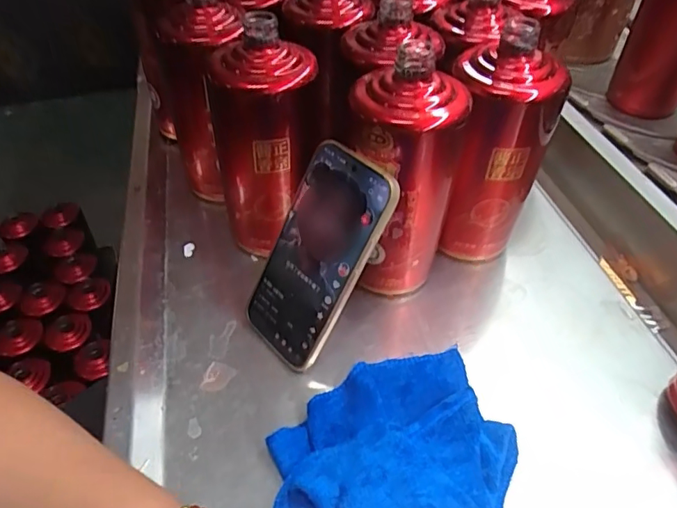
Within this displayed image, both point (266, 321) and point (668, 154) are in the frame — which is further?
point (668, 154)

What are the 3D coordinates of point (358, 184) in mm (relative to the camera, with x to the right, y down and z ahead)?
(13, -47, 347)

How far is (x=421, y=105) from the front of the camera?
33.4cm

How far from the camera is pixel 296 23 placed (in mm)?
452

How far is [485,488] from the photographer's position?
0.320 meters

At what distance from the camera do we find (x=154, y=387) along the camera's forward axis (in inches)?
14.68

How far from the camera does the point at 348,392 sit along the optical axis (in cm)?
36.7

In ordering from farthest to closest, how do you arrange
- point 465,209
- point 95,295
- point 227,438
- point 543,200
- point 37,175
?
point 37,175, point 95,295, point 543,200, point 465,209, point 227,438

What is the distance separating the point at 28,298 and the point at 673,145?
3.223 feet

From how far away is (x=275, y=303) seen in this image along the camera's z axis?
0.396 metres

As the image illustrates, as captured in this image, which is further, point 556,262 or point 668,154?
point 668,154

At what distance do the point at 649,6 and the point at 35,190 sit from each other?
5.262 ft

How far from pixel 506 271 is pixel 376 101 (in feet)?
0.669

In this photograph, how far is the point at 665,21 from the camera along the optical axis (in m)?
0.499

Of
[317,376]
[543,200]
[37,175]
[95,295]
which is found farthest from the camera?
[37,175]

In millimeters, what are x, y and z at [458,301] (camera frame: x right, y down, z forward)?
(101, 40, 442)

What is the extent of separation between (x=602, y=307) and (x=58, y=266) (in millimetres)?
943

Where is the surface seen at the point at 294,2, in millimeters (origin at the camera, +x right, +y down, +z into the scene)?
(-39, -225, 461)

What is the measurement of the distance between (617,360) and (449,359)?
0.423 ft

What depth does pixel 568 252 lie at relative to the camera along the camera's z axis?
18.36 inches

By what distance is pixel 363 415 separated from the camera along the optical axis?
34.7 cm

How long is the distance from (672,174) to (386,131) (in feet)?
1.064

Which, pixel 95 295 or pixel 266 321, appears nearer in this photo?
pixel 266 321
